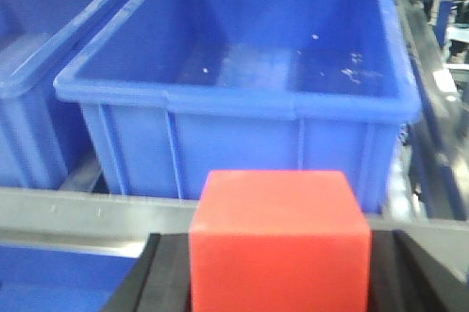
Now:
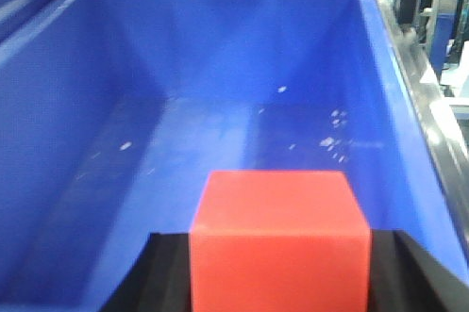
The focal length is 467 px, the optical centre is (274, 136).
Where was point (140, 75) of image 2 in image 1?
[211, 26]
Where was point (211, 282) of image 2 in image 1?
moved
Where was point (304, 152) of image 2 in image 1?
[330, 76]
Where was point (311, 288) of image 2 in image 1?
moved
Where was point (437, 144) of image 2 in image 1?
[424, 68]
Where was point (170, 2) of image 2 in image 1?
out of view
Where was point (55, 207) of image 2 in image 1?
hidden
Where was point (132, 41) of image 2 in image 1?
out of view
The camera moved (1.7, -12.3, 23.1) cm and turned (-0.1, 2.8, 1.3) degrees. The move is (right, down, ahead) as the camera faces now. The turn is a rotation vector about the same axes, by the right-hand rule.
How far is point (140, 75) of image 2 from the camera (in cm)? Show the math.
Same point in image 1: (211, 26)
Lens distortion: small
With the camera's turn undone = (211, 26) rotated by (0.1, -2.8, -1.3) degrees = (185, 26)
Parallax in y = 26 - 75 = -49 px
Pixels from centre = 26 - 136 = -110 px
Depth = (focal length * move down - pixels from centre * move ahead) / parallax = (467 * (-12.3) - (-110) * 23.1) / (-49) = (-5744.1 - (-2541)) / (-49) = -3203.1 / (-49) = 65.4 cm
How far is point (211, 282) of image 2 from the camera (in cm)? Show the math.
Same point in image 1: it moved, so can't triangulate
Estimated depth ≈ 8.2 cm
